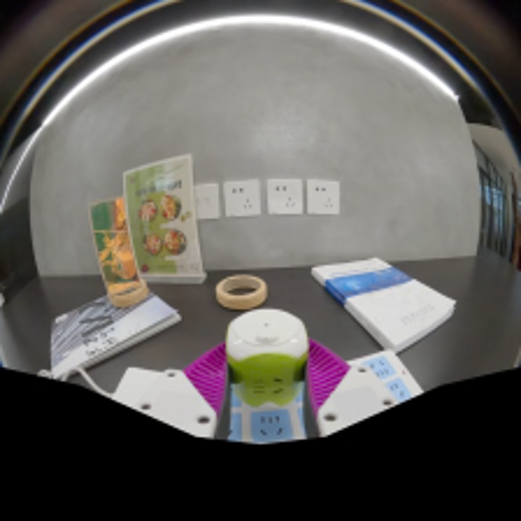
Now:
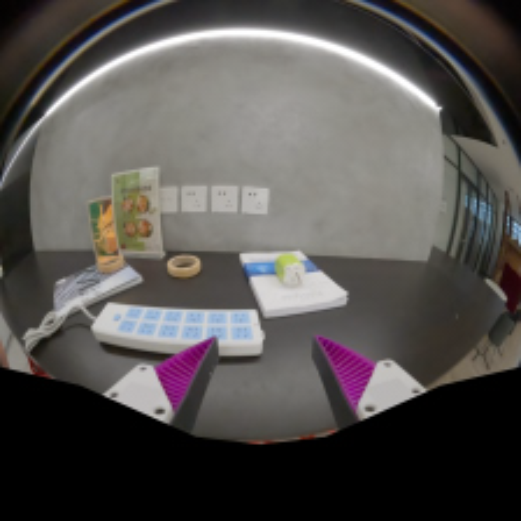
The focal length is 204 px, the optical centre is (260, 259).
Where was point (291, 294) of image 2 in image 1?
[407, 314]
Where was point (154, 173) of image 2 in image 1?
[186, 163]
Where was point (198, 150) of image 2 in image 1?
[243, 134]
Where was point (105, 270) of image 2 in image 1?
[121, 304]
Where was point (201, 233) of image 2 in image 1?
[254, 245]
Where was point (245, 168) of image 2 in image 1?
[306, 156]
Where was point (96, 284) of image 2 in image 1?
[108, 326]
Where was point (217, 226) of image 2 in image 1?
[276, 234]
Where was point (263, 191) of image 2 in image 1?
[333, 185]
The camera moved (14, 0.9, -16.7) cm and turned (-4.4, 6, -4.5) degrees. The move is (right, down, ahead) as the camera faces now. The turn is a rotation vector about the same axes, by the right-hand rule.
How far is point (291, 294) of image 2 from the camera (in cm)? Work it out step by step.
Same point in image 1: (407, 314)
Lens distortion: too large to triangulate
Depth ~ 46.6 cm
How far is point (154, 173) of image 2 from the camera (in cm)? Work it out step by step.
Same point in image 1: (186, 163)
Lens distortion: too large to triangulate
Depth ~ 53.2 cm
